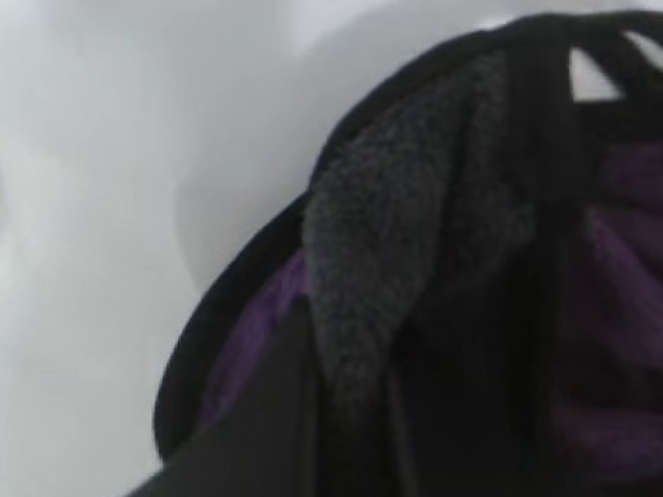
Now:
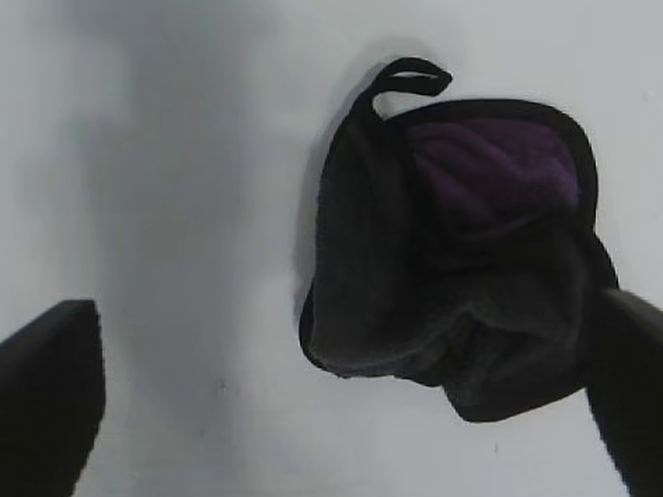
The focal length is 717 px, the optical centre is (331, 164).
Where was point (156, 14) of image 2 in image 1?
out of view
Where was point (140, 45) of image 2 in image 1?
out of view
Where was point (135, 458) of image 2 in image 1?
out of view
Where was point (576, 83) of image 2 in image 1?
out of view
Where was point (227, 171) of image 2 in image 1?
out of view
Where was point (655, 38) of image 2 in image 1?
out of view
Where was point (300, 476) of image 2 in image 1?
out of view
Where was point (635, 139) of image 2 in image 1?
out of view
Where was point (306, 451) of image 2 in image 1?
out of view
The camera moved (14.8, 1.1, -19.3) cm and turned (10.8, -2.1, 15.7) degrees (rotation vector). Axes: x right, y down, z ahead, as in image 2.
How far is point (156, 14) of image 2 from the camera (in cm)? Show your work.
Match in image 1: out of view, so can't triangulate
Depth ≈ 31.3 cm
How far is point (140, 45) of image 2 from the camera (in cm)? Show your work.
Match in image 1: out of view, so can't triangulate
Depth ≈ 31.5 cm
